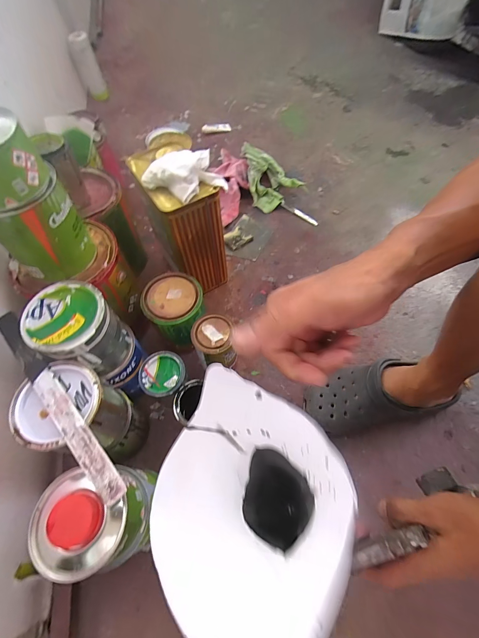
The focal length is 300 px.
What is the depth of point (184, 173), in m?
0.459
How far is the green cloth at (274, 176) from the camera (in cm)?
81.6
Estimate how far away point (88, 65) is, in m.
1.083
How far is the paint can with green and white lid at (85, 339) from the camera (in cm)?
44.3
